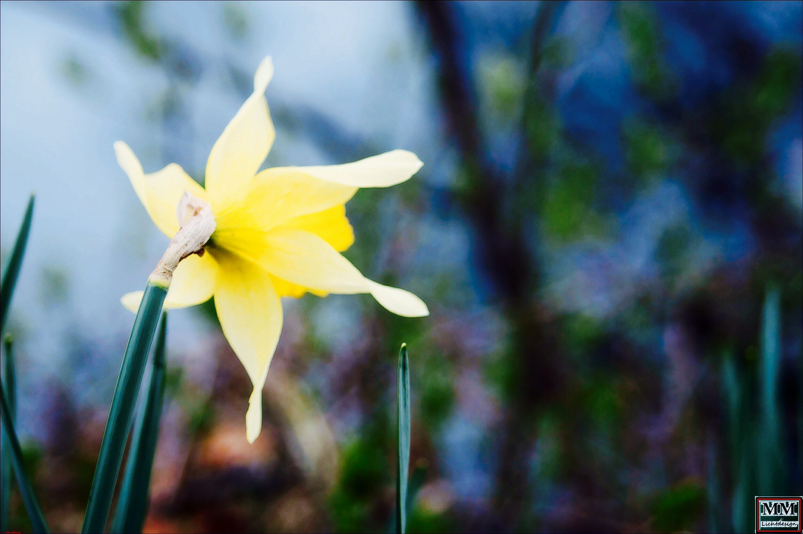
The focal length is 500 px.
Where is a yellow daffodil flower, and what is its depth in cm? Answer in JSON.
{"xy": [265, 234], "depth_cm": 10.2}
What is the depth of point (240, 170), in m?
0.098
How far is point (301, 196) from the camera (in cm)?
10.0
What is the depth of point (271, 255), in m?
0.103
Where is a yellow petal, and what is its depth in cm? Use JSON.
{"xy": [248, 324], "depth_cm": 10.3}
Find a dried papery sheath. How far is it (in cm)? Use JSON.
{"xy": [185, 237], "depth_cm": 9.0}
